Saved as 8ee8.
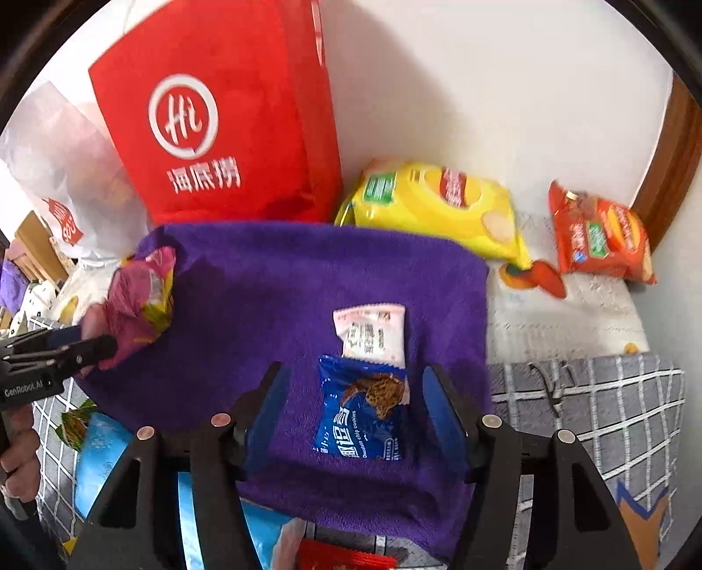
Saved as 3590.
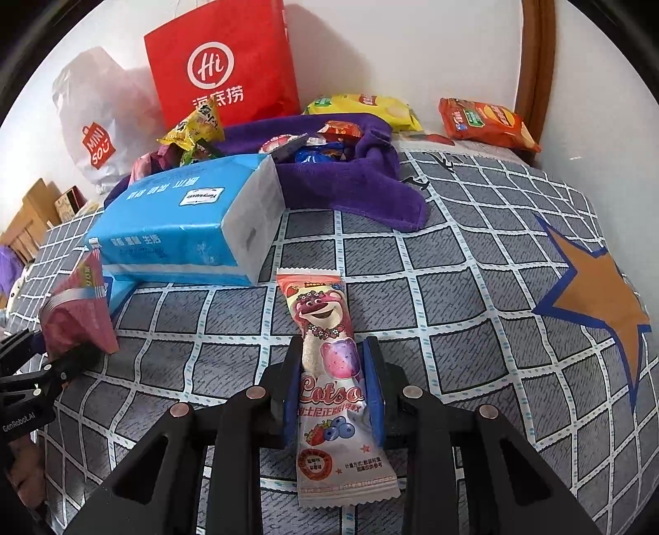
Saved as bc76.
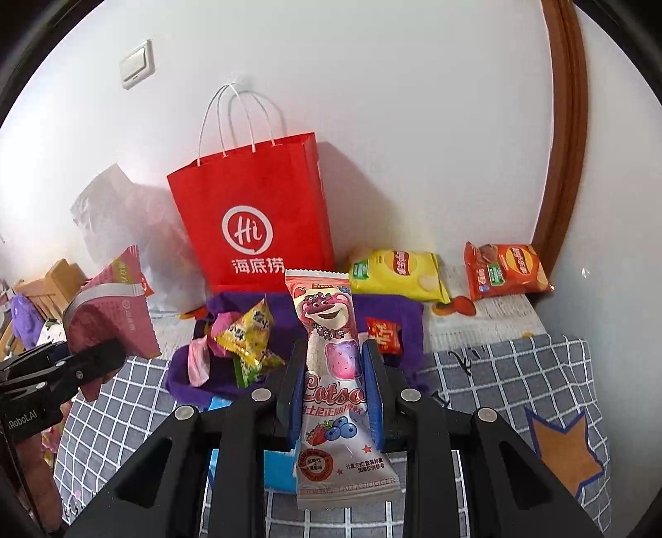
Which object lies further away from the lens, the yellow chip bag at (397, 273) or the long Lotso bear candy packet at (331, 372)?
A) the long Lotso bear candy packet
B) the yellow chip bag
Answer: B
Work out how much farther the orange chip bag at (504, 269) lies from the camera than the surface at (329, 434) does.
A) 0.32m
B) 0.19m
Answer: A
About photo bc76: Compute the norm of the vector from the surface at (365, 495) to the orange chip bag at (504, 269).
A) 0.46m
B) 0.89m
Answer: A
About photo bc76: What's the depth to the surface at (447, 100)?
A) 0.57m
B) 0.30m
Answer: B
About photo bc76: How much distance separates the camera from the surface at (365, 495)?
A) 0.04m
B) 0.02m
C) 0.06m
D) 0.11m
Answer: C
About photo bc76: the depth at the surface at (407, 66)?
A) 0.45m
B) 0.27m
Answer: B
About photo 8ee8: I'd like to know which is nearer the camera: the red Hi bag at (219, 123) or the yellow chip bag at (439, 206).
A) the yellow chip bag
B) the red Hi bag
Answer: B
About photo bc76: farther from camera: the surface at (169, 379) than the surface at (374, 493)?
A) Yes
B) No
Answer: A
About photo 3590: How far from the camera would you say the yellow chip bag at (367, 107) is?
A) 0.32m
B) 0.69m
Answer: A
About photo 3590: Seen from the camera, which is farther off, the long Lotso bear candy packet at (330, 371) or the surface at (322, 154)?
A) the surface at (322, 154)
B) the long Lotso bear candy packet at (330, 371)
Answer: A
